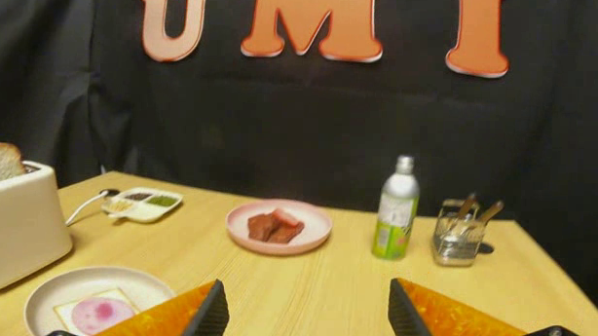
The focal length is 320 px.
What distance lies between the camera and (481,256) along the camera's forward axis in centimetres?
46.7

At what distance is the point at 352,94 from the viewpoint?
740mm

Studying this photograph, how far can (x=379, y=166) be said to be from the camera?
0.757m

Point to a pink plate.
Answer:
[303,237]

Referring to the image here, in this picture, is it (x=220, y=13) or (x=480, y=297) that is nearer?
(x=480, y=297)

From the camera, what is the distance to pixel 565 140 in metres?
0.602

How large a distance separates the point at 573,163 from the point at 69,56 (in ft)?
5.457

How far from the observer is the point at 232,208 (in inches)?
26.96

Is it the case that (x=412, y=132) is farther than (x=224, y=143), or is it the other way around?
(x=224, y=143)

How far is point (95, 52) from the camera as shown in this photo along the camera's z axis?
0.980 metres

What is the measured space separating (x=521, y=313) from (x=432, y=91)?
56.9 centimetres

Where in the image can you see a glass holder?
(459, 239)

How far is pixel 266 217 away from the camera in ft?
1.870

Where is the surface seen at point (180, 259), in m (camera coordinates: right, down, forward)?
(-0.189, 0.168, 0.468)

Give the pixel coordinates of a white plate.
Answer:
[55,302]

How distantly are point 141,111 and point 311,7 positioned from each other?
0.701m

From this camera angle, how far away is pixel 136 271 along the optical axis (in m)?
0.359

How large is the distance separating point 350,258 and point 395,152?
0.356 m

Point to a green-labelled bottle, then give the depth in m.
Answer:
(395, 209), 0.454 m

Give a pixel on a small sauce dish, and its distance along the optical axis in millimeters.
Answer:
[145,204], 629 millimeters

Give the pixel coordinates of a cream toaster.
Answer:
(1, 226)

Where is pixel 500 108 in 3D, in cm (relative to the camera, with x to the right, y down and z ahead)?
(47.6, -15.7, 63.9)
